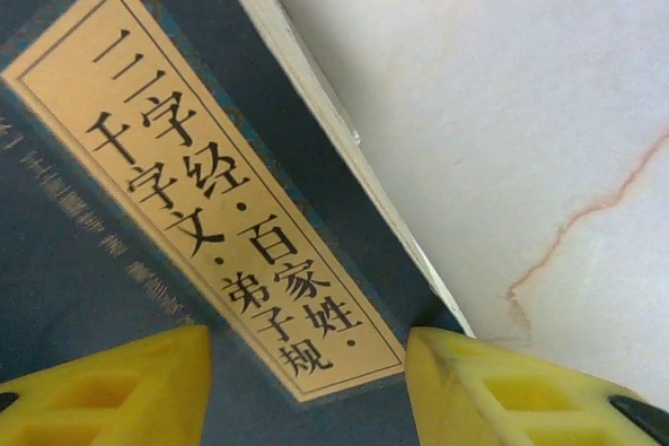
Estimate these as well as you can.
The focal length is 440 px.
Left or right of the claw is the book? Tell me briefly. With respect to the fingers, the book is located on the left.
